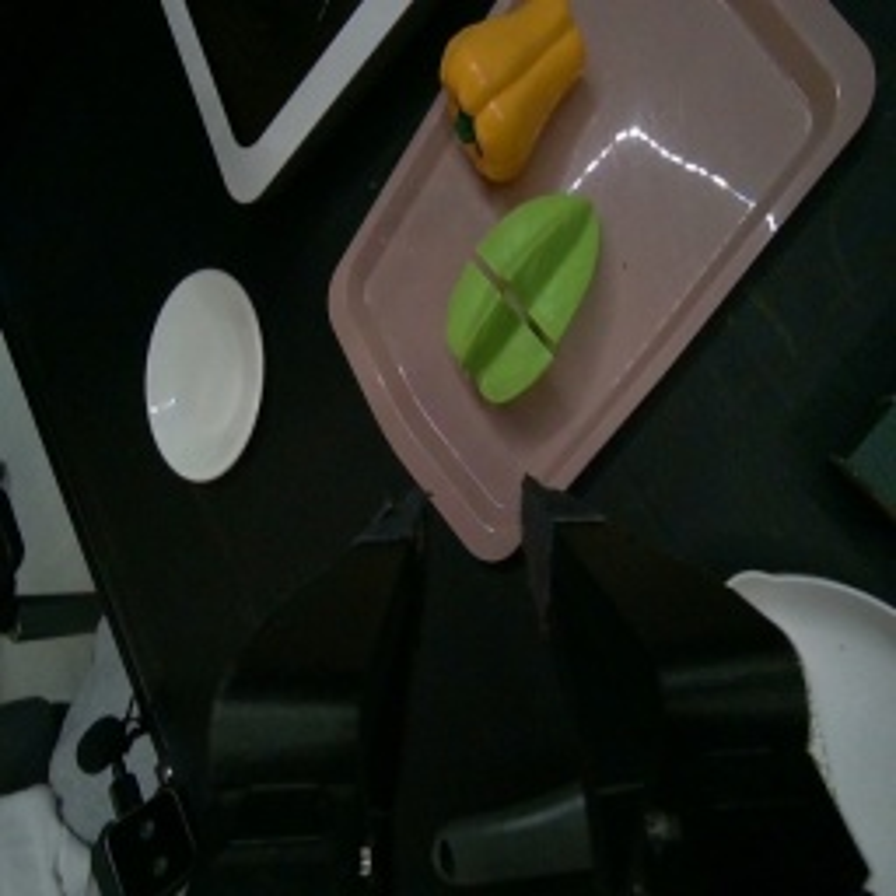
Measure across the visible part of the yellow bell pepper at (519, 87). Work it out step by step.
Real size ~ 6.1 cm
Edge pixels: (452, 122), (583, 56)
Size in the image = sqrt((583 - 452)**2 + (122 - 56)**2) = 147 px
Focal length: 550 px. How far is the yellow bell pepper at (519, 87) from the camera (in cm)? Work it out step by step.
Depth = focal length * real size / size in the image = 550 * 6.1 / 147 = 22.8 cm
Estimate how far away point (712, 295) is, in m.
0.220
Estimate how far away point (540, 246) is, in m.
0.225
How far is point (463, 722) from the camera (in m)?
0.273
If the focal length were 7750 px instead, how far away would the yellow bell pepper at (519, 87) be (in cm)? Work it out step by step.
Depth = focal length * real size / size in the image = 7750 * 6.1 / 147 = 321.6 cm
